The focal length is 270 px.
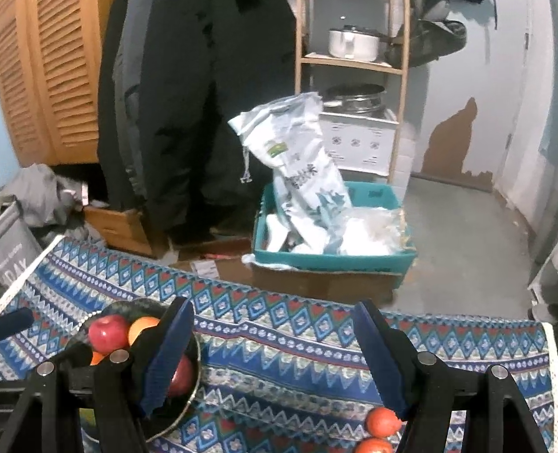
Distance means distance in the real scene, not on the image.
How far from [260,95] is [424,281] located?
33.64 inches

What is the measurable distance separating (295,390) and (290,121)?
521mm

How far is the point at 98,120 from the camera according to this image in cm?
58.6

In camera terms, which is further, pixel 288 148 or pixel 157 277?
pixel 288 148

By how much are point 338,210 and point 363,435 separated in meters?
0.478

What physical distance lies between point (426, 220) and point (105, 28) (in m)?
1.485

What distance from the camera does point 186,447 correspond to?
24.8 centimetres

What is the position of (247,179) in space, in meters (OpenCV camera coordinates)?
(-0.067, -0.102, 0.584)

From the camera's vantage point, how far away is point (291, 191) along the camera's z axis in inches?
23.26

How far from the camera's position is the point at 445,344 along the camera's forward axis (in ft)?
1.147

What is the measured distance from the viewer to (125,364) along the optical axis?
0.065m

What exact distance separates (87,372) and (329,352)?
0.361m

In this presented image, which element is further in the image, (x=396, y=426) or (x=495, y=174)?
(x=495, y=174)

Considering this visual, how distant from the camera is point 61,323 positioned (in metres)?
0.386

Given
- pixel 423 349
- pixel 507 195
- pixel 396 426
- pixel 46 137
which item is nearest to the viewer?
pixel 396 426

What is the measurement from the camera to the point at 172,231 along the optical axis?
942 mm

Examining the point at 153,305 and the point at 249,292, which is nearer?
the point at 153,305

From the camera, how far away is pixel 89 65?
53.6 cm

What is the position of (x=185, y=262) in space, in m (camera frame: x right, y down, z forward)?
(-0.290, 0.113, 0.817)

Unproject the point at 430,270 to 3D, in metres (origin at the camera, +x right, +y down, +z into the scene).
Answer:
(0.603, 0.173, 0.963)

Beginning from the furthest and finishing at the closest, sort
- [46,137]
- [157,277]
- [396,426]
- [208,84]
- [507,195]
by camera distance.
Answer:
[507,195] > [46,137] > [208,84] > [157,277] > [396,426]

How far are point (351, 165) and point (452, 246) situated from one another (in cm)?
71.6

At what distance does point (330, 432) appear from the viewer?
0.908ft
